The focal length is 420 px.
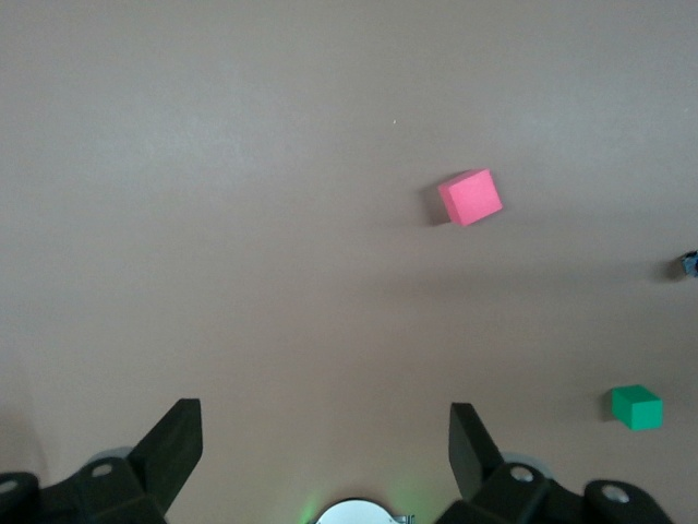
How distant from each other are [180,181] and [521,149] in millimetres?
505

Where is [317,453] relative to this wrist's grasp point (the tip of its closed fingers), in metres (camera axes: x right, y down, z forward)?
(-0.049, 0.257, 0.557)

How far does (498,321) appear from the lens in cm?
68.1

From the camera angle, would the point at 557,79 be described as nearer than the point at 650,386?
Yes

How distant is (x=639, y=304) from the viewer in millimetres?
683

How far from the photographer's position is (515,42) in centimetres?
59.1

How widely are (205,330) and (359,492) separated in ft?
1.29

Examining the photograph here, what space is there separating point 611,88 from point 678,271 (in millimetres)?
311

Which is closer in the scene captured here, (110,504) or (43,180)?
(110,504)

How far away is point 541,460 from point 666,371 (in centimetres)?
26.0

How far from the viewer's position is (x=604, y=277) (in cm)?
67.1

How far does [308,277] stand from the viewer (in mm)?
654

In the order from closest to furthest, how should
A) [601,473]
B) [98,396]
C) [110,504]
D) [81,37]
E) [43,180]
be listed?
[110,504], [81,37], [43,180], [98,396], [601,473]

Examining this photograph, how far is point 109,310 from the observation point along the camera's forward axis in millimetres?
654

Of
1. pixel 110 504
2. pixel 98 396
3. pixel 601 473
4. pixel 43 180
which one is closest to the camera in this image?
pixel 110 504

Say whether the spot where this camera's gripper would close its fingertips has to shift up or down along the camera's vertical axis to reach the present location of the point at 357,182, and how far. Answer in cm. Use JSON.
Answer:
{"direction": "up", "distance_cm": 18.6}

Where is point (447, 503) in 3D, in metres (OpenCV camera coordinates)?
(0.171, 0.424, 0.752)

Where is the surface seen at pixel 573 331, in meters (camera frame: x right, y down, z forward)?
(0.362, 0.106, 0.690)

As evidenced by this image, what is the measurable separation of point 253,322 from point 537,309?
45.4 cm

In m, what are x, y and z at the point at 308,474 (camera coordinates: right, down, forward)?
(-0.077, 0.360, 0.729)

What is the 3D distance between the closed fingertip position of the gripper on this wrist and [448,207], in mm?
501

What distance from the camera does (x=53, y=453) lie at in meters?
0.70

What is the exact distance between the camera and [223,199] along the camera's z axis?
62.4 centimetres

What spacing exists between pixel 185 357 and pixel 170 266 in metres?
0.15

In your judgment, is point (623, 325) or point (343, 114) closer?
point (343, 114)

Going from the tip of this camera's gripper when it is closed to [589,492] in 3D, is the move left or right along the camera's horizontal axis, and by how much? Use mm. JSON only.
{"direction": "right", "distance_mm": 66}

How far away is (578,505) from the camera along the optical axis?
10.0 centimetres
